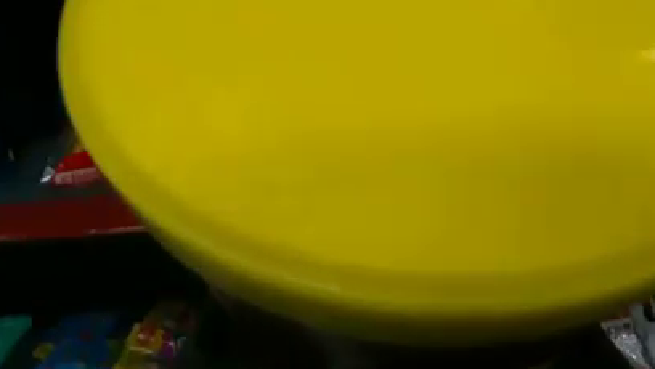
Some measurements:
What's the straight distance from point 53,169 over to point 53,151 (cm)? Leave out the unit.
2.7
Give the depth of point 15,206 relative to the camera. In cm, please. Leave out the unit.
55.9
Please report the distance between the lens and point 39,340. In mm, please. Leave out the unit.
927
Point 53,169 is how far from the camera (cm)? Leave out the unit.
59.1
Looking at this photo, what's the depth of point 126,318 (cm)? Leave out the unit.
94.5
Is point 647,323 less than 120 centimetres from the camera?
Yep
